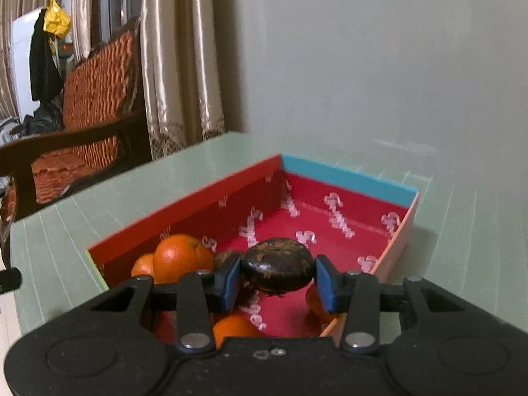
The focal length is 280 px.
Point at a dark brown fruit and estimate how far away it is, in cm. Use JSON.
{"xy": [276, 268], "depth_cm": 11.4}
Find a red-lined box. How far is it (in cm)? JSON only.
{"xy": [345, 179], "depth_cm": 27.9}
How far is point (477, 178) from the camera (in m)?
0.376
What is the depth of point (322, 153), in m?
0.504
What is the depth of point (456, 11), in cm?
29.5
